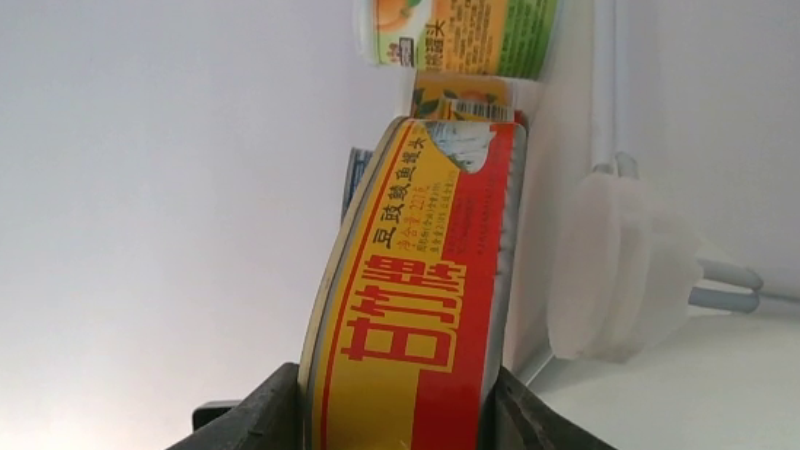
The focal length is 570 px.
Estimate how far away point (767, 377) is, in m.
0.132
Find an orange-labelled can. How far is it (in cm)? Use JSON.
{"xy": [469, 10], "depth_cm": 23.4}
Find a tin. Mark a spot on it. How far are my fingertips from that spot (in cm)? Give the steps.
Where the fingertips would meet: pixel (393, 372), depth ≈ 14.9 cm
Tin: pixel (418, 309), depth ≈ 13.0 cm
Forward = object depth - fingertip depth = 13.0 - 14.9 = -1.9 cm
Right of the fingertips ≈ 0.6 cm
Down from the fingertips ≈ -1.7 cm
Total distance = √(forward² + right² + down²) = √((-1.9)² + 0.6² + (-1.7)²) = 2.6 cm
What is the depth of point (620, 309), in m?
0.095
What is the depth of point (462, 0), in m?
0.232
